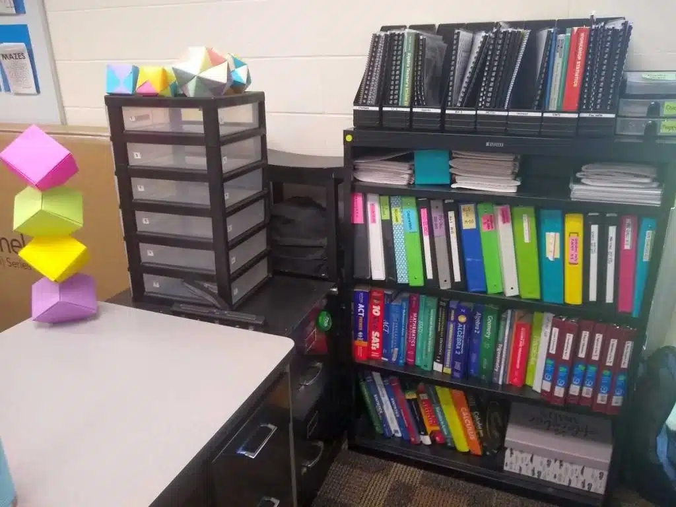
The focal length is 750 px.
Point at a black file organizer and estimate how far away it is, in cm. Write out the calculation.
Position in the image: (211, 177)
Opposite edges: (180, 98), (202, 303)
Size in the image = √((202 − 180)² + (303 − 98)²) = 206 px
Real size ≈ 61.7 cm
Depth = focal length × real size ÷ size in the image = 750 × 61.7 ÷ 206 = 224.6 cm
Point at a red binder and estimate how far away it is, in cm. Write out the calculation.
Position in the image: (626, 263)
Opposite edges: (624, 311), (629, 215)
Size in the image = √((629 − 624)² + (311 − 215)²) = 96 px
Real size ≈ 28.7 cm
Depth = focal length × real size ÷ size in the image = 750 × 28.7 ÷ 96 = 224.2 cm
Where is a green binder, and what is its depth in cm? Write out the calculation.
Position in the image: (526, 251)
Opposite edges: (522, 206), (531, 299)
Size in the image = √((531 − 522)² + (299 − 206)²) = 93 px
Real size ≈ 28.8 cm
Depth = focal length × real size ÷ size in the image = 750 × 28.8 ÷ 93 = 232.3 cm
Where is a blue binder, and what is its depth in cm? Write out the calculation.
Position in the image: (643, 260)
Opposite edges: (636, 316), (648, 218)
Size in the image = √((648 − 636)² + (316 − 218)²) = 99 px
Real size ≈ 28.9 cm
Depth = focal length × real size ÷ size in the image = 750 × 28.9 ÷ 99 = 218.9 cm
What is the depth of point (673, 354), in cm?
247.1
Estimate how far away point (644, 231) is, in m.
2.186
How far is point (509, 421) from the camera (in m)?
2.608
